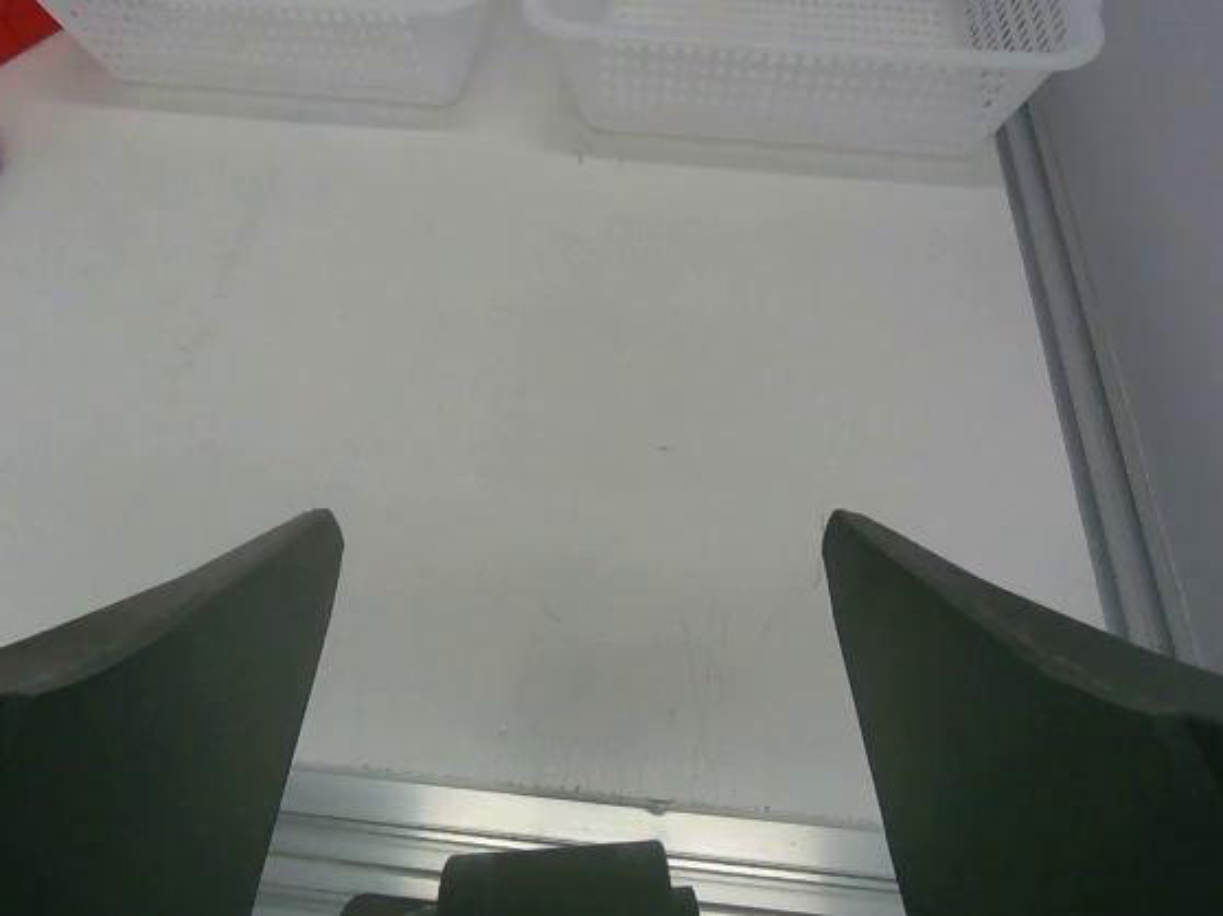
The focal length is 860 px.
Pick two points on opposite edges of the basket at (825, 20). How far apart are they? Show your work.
Physical size: about 34.0 cm
Opposite edges: (535, 25), (1099, 25)
Size in pixels = 1099 - 535 = 564 px
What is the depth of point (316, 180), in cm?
59.4
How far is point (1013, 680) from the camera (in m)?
0.084
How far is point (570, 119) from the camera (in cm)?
62.3
